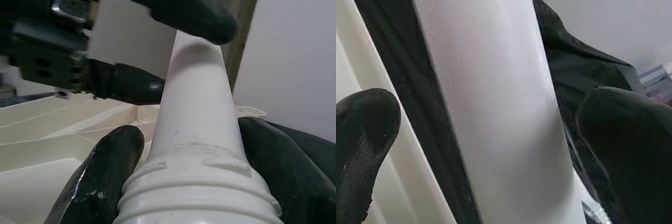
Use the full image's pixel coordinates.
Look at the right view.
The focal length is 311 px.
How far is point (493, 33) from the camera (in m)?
0.083
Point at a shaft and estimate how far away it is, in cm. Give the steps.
Position in the image: (483, 94)
Opposite edges: (445, 99), (547, 67)
Size in pixels = √((547 − 445)² + (99 − 67)²) = 107 px
Real size ≈ 3.1 cm
Depth = focal length × real size / size in pixels = 311 × 3.1 / 107 = 9.0 cm
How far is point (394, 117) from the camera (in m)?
0.089
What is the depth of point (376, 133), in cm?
8.0
